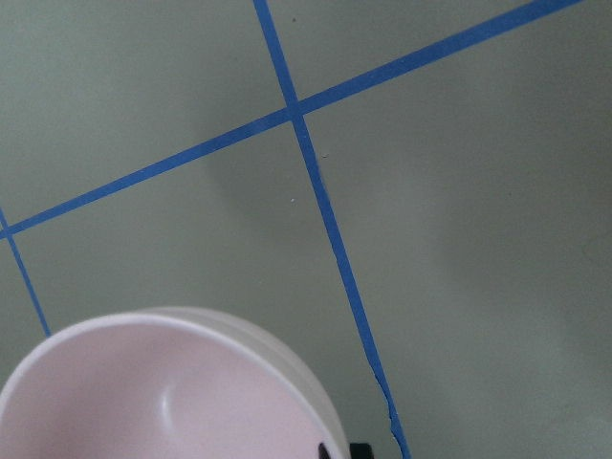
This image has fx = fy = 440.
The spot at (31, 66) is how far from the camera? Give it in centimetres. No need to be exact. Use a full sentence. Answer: The spot at (31, 66) appears at a camera distance of 43 centimeters.
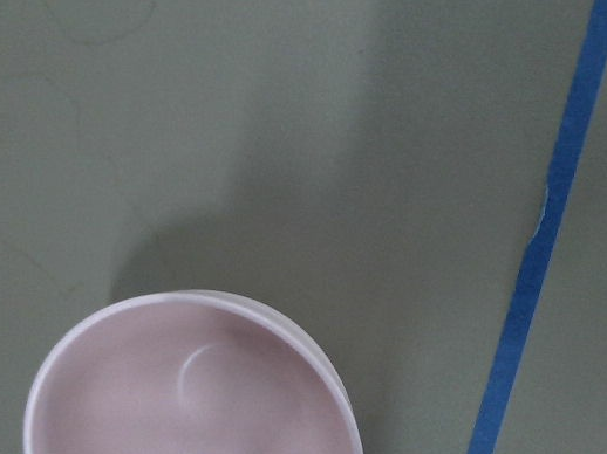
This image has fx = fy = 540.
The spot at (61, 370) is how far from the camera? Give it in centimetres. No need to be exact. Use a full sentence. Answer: The spot at (61, 370) appears at a camera distance of 19 centimeters.
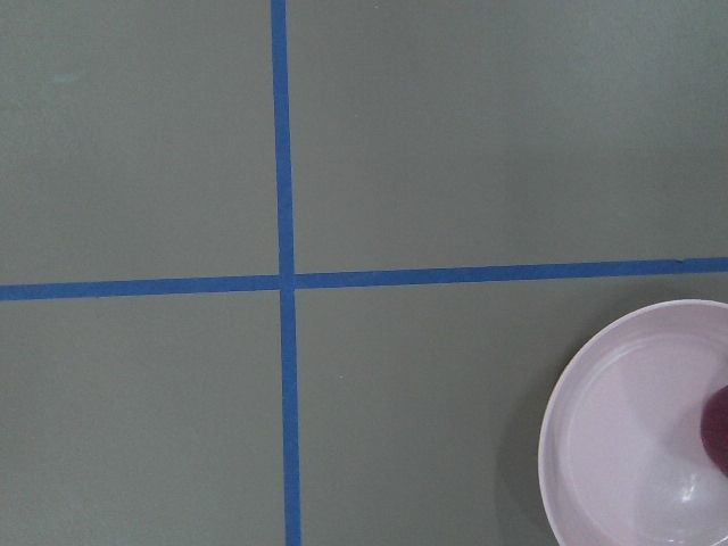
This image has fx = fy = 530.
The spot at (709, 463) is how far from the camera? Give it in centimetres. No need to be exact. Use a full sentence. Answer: The spot at (709, 463) appears at a camera distance of 35 centimeters.
